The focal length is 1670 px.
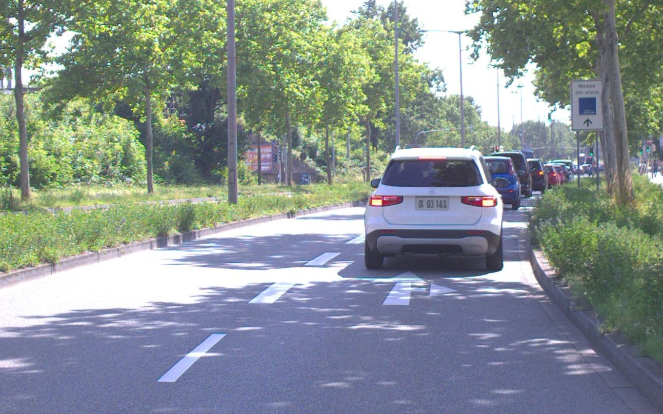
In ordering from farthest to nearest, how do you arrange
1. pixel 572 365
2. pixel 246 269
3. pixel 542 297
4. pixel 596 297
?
pixel 246 269 → pixel 542 297 → pixel 596 297 → pixel 572 365

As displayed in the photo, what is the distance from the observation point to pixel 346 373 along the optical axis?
12020 mm

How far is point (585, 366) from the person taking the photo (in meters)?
12.5

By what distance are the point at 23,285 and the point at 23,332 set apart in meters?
4.27

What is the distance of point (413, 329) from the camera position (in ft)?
49.4

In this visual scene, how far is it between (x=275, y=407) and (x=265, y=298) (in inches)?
305

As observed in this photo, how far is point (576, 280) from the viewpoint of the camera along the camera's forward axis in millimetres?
18585

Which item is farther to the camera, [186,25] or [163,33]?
[186,25]

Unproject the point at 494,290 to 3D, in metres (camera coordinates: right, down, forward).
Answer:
(1.90, 0.96, 19.48)

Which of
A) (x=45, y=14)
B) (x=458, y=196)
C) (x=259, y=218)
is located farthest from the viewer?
(x=45, y=14)

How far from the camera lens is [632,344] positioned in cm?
1258

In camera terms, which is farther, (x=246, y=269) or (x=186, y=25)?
(x=186, y=25)

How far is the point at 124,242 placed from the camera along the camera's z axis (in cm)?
2462

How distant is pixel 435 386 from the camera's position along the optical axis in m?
11.2

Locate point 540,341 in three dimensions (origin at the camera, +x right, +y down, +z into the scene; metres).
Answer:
(1.77, 1.13, 14.21)

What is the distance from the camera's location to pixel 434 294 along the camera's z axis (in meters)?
18.9

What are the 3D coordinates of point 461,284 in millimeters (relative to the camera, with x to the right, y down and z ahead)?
(1589, 932, 20462)

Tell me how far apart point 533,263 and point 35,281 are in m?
7.99

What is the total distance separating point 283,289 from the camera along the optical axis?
19189mm

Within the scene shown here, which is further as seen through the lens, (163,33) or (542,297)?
(163,33)

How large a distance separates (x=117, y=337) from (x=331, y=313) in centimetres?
303

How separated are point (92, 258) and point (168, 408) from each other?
491 inches

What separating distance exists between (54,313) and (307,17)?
63.5 m
